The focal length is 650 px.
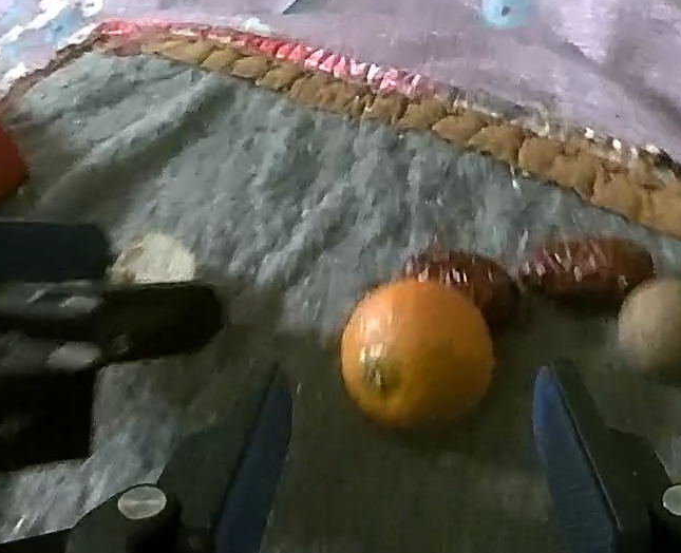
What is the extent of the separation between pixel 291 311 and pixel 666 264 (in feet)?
0.327

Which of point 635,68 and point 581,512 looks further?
point 635,68

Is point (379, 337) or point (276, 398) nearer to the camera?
point (276, 398)

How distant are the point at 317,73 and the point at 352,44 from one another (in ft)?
0.073

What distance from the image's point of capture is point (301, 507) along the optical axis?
0.478 feet

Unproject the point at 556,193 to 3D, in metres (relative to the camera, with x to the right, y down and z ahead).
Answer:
(0.060, -0.022, 0.172)

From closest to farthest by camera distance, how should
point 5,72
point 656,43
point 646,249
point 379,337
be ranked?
point 379,337
point 646,249
point 656,43
point 5,72

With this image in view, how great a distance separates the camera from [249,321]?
0.583ft

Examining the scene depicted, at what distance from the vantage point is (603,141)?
176 mm

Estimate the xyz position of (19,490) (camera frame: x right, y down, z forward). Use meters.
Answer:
(-0.092, 0.062, 0.163)

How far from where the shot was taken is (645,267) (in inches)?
5.57

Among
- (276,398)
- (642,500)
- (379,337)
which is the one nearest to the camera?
(642,500)

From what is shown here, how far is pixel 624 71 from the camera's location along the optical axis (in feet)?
0.645

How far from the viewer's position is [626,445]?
8.8 centimetres

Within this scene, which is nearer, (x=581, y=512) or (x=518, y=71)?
(x=581, y=512)

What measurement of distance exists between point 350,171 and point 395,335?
7.8 cm

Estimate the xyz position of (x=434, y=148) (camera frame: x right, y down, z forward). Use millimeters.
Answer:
(28, -38, 191)

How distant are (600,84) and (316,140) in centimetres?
9.4

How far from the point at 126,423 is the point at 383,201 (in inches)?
3.80

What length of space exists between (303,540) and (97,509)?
7.4cm

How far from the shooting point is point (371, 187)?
7.49 inches

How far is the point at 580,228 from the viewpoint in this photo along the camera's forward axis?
0.540ft

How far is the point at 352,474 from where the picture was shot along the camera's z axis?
0.147m
